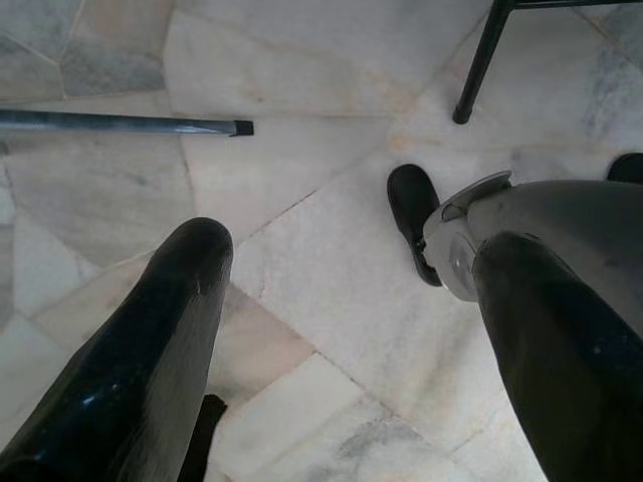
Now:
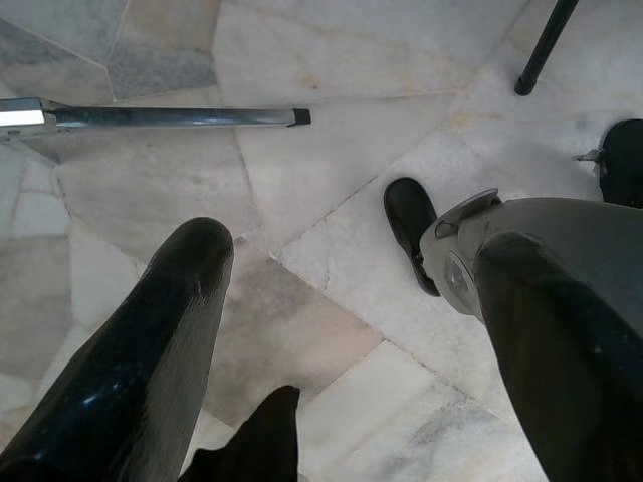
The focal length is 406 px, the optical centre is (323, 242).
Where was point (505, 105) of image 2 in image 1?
[443, 132]
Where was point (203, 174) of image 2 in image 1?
[148, 176]
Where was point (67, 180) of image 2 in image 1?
[15, 171]
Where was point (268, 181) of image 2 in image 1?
[211, 188]
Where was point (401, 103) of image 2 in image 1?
[343, 122]
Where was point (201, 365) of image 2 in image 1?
on the gripper
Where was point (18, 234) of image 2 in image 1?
out of view
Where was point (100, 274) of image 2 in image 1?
[41, 266]
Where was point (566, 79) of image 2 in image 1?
[502, 111]
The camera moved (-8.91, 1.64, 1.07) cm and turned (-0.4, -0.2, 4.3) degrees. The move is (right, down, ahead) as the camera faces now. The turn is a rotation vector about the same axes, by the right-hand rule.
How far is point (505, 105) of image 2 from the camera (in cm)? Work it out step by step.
Same point in image 1: (443, 132)
Lens distortion: small
Without the rotation = (443, 132) rotated by (0.4, 0.2, -4.3) degrees = (436, 120)
Parallax in x = 436 − 505 = -69 px
Pixels from centre = 436 − 323 = 113 px
Depth = (focal length × move right − pixels from centre × move ahead) / parallax = (406 × (-8.91) − 113 × 1.07) / (-69) = (-3617.46 − 120.91) / (-69) = -3738.37 / (-69) = 54.2 cm
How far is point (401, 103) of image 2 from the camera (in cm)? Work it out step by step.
Same point in image 1: (343, 122)
Lens distortion: small
Without the rotation = (343, 122) rotated by (0.4, 0.2, -4.3) degrees = (335, 118)
Parallax in x = 335 − 401 = -66 px
Pixels from centre = 335 − 323 = 12 px
Depth = (focal length × move right − pixels from centre × move ahead) / parallax = (406 × (-8.91) − 12 × 1.07) / (-66) = (-3617.46 − 12.84) / (-66) = -3630.3 / (-66) = 55.0 cm
